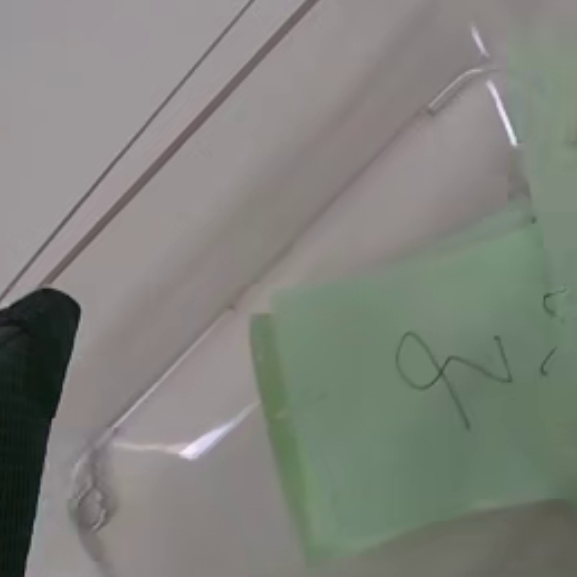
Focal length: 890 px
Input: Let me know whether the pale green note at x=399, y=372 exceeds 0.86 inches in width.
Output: Yes.
